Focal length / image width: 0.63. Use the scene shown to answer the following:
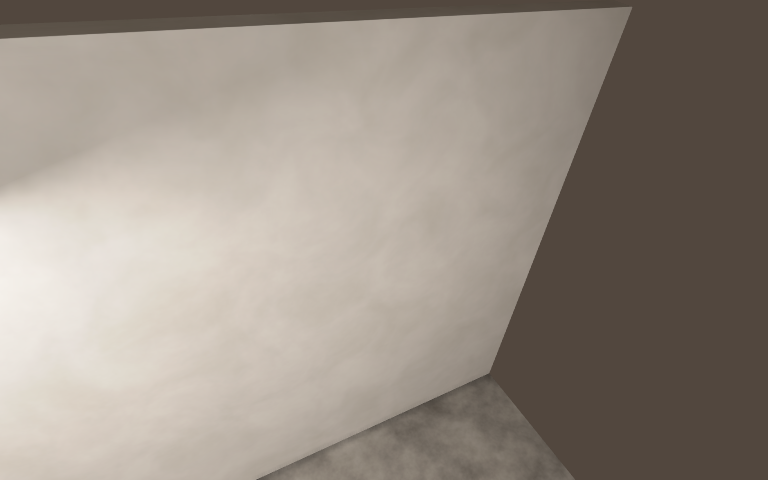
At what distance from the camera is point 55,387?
1646 mm

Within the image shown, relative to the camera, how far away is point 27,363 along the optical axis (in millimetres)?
1536

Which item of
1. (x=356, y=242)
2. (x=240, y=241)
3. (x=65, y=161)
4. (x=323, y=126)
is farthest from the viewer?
(x=356, y=242)

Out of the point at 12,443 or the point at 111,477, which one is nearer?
the point at 12,443

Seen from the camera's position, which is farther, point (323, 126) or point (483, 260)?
point (483, 260)

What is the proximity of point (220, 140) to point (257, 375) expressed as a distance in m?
1.159

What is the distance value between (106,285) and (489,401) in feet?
8.243

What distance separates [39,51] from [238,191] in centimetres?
61.1

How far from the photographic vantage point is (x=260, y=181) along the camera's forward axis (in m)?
1.553

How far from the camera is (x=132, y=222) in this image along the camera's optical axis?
4.670ft

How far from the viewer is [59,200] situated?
1.285 metres

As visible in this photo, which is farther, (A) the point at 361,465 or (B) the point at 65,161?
(A) the point at 361,465

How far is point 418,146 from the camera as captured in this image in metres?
1.795

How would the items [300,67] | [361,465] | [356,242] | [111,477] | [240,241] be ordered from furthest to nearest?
[361,465]
[111,477]
[356,242]
[240,241]
[300,67]

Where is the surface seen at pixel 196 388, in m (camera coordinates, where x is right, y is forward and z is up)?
(-0.772, 2.000, -0.611)

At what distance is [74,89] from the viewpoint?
1.149 metres

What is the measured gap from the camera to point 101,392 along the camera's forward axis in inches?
69.31

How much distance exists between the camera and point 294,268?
186.1cm

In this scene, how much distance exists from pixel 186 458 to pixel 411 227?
1502 millimetres

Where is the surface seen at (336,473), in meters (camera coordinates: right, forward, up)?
(-0.271, 2.772, -1.332)

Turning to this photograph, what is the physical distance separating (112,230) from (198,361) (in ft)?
2.344

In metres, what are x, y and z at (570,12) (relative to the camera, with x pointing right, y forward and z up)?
(0.677, 1.765, 0.826)

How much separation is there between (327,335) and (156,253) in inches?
36.24
